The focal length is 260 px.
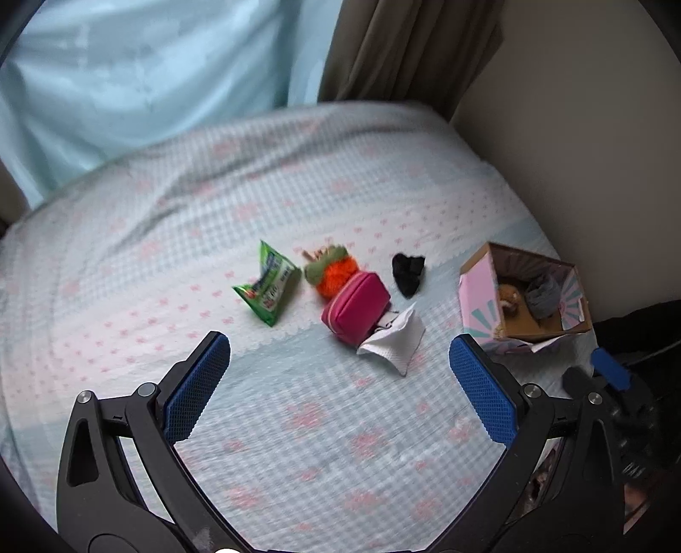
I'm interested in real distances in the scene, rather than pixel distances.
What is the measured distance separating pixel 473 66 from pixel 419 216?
71.9cm

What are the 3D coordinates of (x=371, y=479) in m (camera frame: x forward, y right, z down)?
(0.279, 0.043, 0.312)

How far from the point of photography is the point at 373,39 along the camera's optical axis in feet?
1.76

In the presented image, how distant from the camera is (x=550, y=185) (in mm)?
665

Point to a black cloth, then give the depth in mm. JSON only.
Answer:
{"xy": [408, 272], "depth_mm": 439}

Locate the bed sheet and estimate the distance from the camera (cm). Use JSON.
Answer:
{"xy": [298, 426], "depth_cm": 30.7}

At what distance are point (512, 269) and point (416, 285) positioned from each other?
227 millimetres

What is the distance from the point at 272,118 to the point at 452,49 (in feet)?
2.44

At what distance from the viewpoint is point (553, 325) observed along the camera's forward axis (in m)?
0.46

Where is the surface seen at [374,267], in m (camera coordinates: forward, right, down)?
(0.460, 0.058, 0.009)

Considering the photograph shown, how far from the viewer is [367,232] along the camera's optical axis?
0.49 meters

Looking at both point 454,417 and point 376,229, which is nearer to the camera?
point 454,417

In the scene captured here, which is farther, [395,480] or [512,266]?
[512,266]

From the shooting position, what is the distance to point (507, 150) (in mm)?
769

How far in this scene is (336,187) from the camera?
0.53m

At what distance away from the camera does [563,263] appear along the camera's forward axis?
43.9 cm

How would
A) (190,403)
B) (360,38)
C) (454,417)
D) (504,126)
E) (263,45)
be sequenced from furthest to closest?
(504,126) > (263,45) > (360,38) > (454,417) > (190,403)

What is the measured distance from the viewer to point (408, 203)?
55.1 cm

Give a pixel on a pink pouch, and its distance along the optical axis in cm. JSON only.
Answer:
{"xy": [357, 307], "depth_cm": 36.0}

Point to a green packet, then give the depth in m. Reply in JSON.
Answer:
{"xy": [267, 287], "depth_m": 0.355}

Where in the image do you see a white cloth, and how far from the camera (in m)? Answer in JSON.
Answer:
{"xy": [393, 340], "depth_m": 0.361}

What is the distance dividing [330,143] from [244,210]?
26.4 centimetres

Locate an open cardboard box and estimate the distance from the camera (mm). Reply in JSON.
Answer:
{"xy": [480, 304], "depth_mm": 399}
